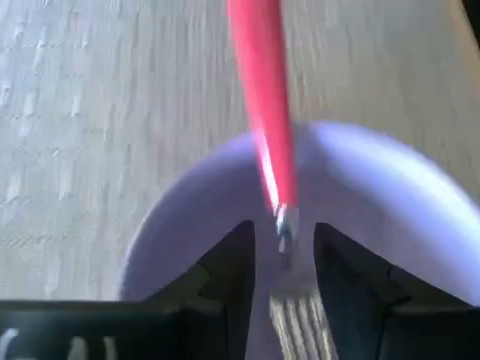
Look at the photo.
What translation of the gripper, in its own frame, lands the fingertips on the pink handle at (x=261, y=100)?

0.4 inches left, 1.7 inches up and 1.0 inches forward in the gripper frame.

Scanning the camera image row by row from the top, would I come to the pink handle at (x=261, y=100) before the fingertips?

Yes.

